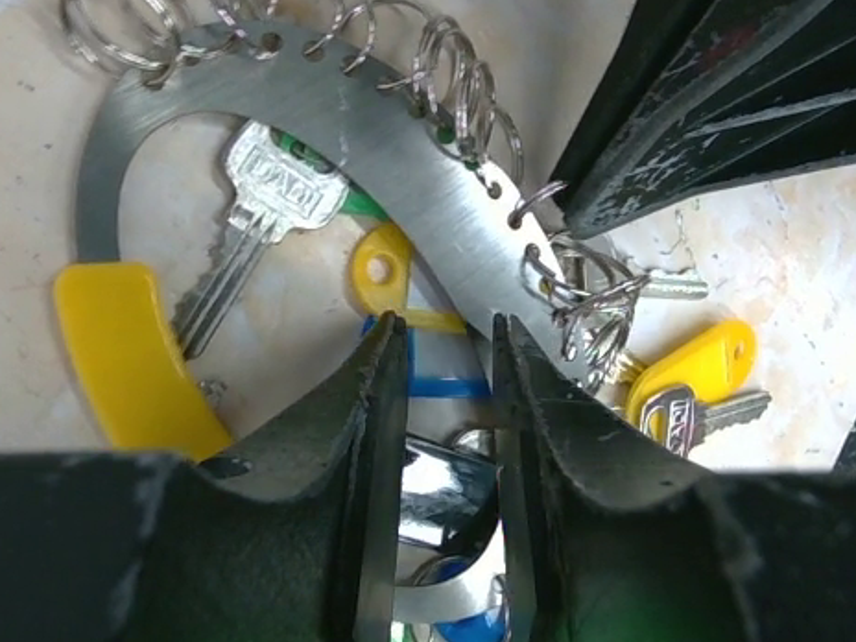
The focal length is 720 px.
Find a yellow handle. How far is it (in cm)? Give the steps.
Pixel: (144, 395)
Opposite edges: (84, 387), (175, 344)
Size in pixels = sqrt((175 - 84)**2 + (387 - 344)**2) = 101 px
Real size ~ 1.7 cm
Depth = focal length * real size / size in pixels = 720 * 1.7 / 101 = 12.1 cm
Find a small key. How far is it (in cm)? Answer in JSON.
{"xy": [283, 194], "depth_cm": 14.5}
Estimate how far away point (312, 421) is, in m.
0.091
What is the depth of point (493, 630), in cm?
15.6
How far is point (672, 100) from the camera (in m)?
0.129
